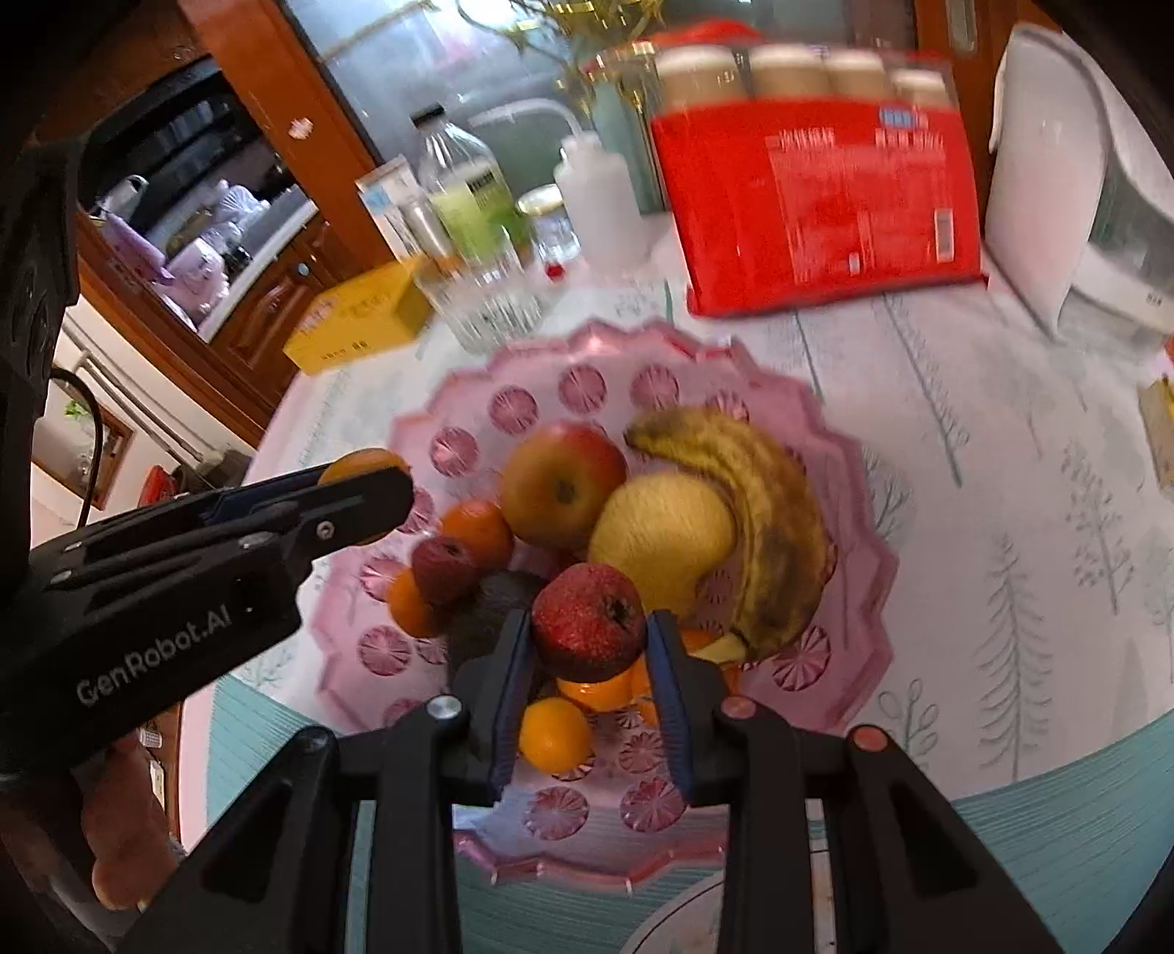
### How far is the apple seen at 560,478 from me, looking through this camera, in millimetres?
Approximately 212 millimetres.

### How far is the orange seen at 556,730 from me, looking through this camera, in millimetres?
Approximately 171 millimetres.

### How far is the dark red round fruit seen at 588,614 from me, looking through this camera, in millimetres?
Approximately 113 millimetres.

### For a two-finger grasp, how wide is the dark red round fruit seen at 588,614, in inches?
The dark red round fruit seen at 588,614: about 1.2 inches.

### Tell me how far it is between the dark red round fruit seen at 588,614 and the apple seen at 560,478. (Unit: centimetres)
Approximately 10.8 centimetres.

